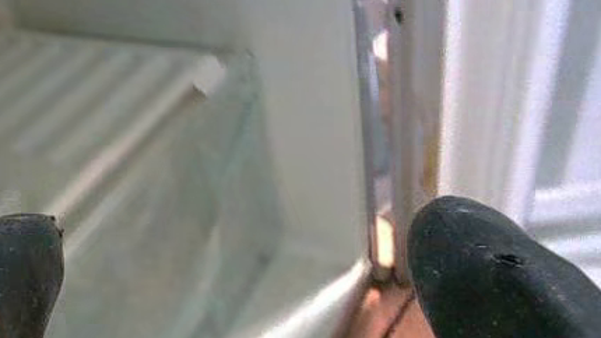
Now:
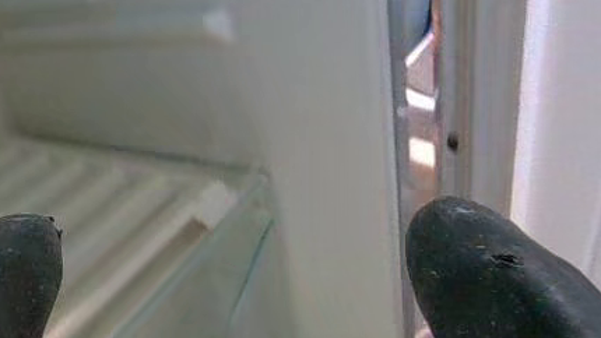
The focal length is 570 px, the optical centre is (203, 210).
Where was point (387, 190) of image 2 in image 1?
[349, 66]
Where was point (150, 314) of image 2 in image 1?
[159, 168]
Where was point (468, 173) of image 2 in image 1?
[411, 48]
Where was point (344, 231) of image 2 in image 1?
[315, 103]
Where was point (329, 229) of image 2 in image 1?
[302, 102]
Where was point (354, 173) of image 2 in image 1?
[322, 52]
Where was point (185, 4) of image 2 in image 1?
out of view
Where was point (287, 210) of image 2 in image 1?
[267, 87]
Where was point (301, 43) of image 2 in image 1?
out of view
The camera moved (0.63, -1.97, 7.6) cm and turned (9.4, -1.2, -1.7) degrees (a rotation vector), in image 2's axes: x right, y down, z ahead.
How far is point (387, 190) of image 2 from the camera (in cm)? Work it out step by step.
In image 1: (349, 66)
Lens distortion: small
Corrected for the turn = (349, 66) rotated by (-9.4, 1.2, 1.7) degrees = (361, 166)
Shift in x = 361 - 387 = -26 px
Pixels from centre = 361 - 203 = 158 px
Depth = (focal length · move right - pixels from centre · move ahead) / shift = (570 · 0.63 - 158 · 7.6) / (-26) = (359.1 - 1200.8) / (-26) = -841.7 / (-26) = 32.4 cm
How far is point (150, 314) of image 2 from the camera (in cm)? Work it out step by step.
In image 1: (159, 168)
Lens distortion: small
Corrected for the turn = (159, 168) rotated by (-9.4, 1.2, 1.7) degrees = (171, 261)
Shift in y = 261 - 314 = -53 px
Pixels from centre = 261 - 210 = 51 px
Depth = (focal length · move down - pixels from centre · move ahead) / shift = (570 · (-1.97) - 51 · 7.6) / (-53) = (-1122.9 - 387.6) / (-53) = -1510.5 / (-53) = 28.5 cm
